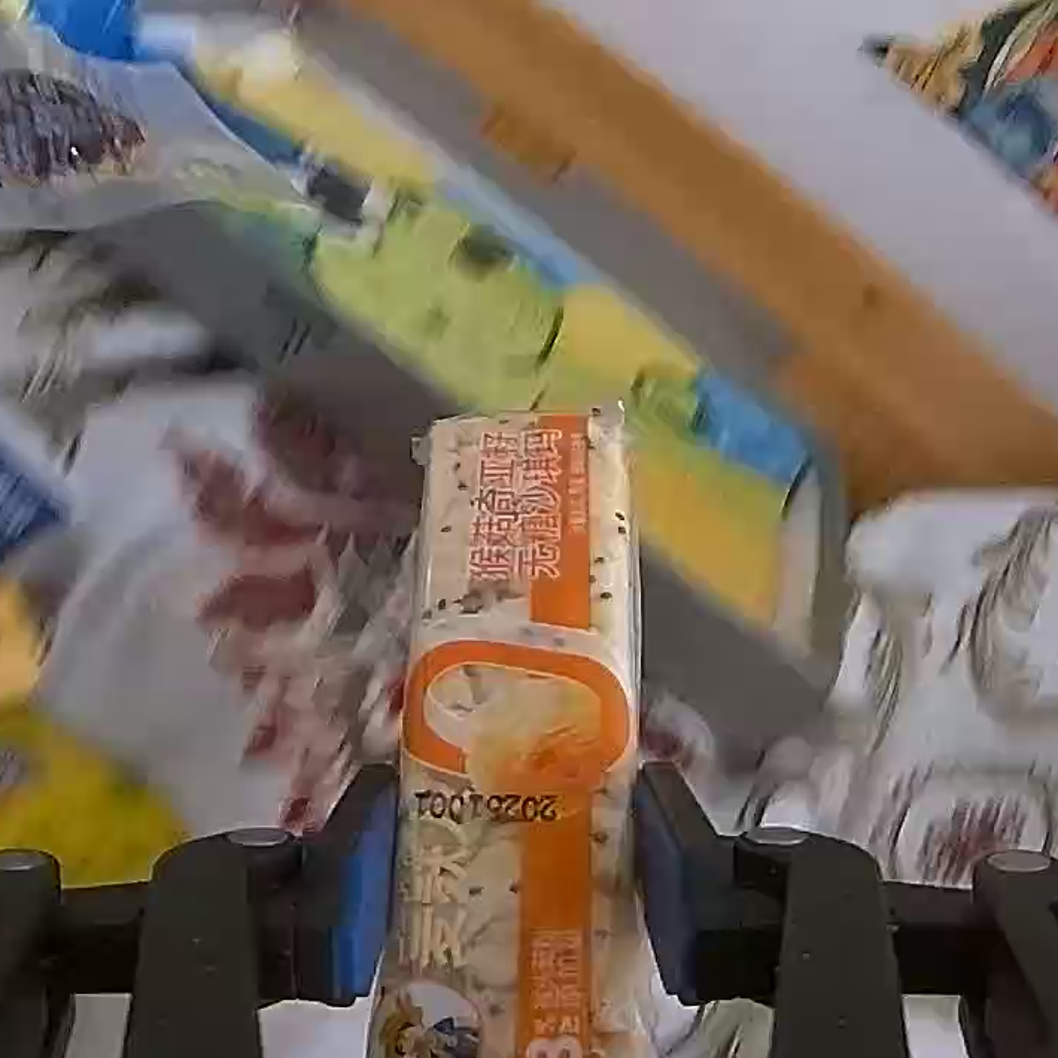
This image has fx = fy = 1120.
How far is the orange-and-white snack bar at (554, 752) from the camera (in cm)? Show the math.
Physical size: about 3.0 cm
Endpoints: (402, 758), (638, 750)
Apparent size = sqrt((638 - 402)^2 + (758 - 750)^2) = 236 px
Distance = focal length * physical size / apparent size = 1120 * 3.0 / 236 = 14.2 cm
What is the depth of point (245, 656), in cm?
25.5
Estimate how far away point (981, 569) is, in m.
0.400
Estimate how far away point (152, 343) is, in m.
0.301
